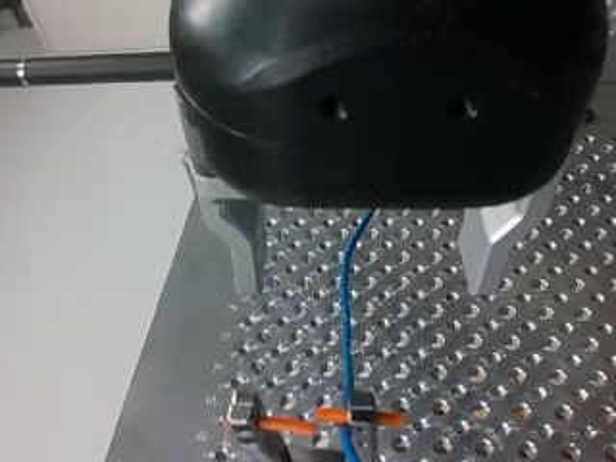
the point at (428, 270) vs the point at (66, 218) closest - The point at (428, 270).
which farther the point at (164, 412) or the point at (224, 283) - The point at (224, 283).
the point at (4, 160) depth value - 160.7 centimeters.
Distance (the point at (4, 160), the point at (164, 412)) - 150.9 centimeters.
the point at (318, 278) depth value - 36.9 centimeters.
